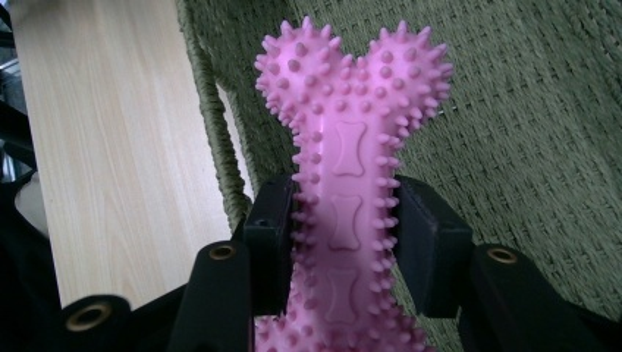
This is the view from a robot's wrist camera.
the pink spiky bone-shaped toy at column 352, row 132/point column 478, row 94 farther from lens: point column 478, row 94
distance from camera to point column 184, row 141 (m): 0.29
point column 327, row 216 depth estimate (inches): 3
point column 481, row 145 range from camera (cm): 24
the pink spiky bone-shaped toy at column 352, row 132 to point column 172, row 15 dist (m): 0.32
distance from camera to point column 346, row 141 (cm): 8
